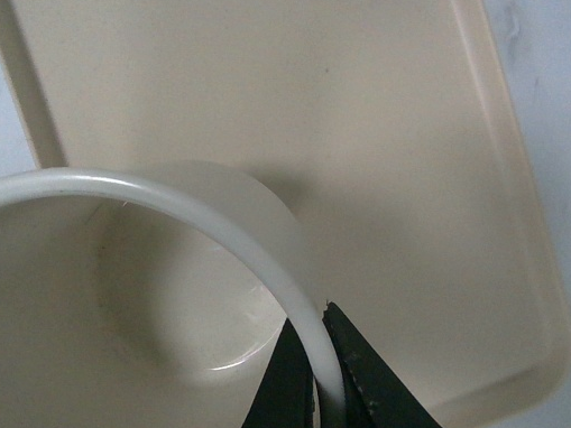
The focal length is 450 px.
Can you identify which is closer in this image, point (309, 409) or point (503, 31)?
point (309, 409)

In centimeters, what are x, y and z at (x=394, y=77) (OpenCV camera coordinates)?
(5.3, -6.6, 21.9)

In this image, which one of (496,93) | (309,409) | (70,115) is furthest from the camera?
(496,93)

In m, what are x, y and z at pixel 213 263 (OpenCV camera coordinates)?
(-0.029, 0.020, 0.176)

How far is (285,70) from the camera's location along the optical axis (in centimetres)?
21.3

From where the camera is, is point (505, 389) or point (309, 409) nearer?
point (309, 409)

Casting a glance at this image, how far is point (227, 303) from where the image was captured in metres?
0.176

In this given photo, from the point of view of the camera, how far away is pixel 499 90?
0.221 meters

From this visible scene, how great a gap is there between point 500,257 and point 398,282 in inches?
2.10

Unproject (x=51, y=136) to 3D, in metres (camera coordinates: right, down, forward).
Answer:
(-0.108, -0.036, 0.199)

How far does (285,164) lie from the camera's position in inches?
8.41

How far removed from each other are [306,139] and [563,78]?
0.136 metres

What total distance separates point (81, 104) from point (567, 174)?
0.794ft

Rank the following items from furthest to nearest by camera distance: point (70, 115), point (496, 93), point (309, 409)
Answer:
point (496, 93), point (70, 115), point (309, 409)

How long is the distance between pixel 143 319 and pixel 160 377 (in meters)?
0.023

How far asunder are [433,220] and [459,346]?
0.213ft

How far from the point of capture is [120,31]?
0.664ft

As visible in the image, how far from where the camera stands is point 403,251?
8.75 inches

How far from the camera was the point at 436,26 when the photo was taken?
0.725 ft

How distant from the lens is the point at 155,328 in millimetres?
173

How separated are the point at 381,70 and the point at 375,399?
0.181 metres

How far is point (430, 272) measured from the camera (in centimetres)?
22.4

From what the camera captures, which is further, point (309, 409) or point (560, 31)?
point (560, 31)
